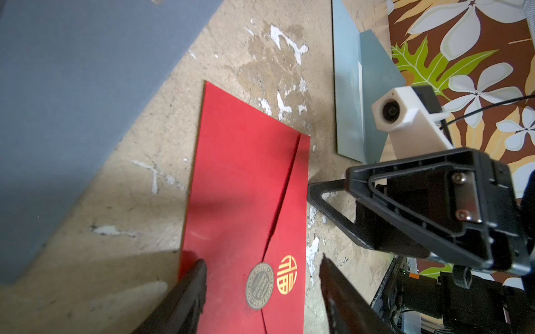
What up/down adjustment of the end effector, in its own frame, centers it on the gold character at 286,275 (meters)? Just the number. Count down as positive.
0.048

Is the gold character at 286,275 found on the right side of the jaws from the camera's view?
Yes

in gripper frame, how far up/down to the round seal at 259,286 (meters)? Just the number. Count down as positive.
0.035

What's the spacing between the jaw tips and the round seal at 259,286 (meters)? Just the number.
0.038

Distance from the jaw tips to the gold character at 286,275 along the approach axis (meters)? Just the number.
0.030

